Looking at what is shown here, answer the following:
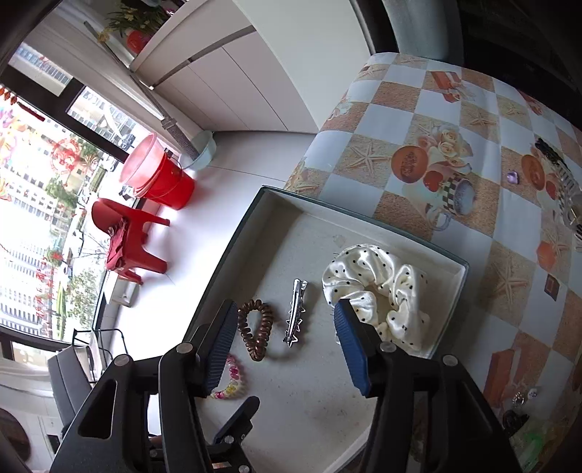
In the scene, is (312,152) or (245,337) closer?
(245,337)

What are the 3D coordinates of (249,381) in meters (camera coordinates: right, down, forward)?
(-0.038, 0.142, 0.206)

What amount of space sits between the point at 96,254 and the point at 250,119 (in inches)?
75.92

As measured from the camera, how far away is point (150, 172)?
42.75 inches

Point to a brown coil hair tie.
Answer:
(255, 327)

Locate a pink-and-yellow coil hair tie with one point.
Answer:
(232,382)

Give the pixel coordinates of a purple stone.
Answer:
(513, 177)

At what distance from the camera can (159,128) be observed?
1.20 m

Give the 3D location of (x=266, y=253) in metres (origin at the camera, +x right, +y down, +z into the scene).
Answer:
(-0.020, 0.005, 0.244)

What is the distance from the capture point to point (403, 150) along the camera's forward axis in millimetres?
211

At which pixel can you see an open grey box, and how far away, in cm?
(461,269), 13.4 cm

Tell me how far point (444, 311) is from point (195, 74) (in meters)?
1.23

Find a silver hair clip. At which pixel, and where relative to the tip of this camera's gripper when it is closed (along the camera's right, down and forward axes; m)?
(294, 312), offset (0.008, 0.023, 0.071)

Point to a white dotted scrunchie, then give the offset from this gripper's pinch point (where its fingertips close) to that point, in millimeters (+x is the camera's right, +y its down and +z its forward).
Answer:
[378,292], offset (74, -1, 37)

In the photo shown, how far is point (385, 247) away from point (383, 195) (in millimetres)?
56

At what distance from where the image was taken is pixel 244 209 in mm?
1105

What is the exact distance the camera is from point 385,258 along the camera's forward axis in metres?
0.17

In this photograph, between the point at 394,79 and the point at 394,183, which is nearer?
the point at 394,183

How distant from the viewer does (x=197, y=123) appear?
1363 millimetres

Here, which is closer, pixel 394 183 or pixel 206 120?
pixel 394 183

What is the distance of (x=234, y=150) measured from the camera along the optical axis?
1.30 meters

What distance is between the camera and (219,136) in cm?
143.9

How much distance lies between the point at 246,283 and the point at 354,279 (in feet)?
0.40
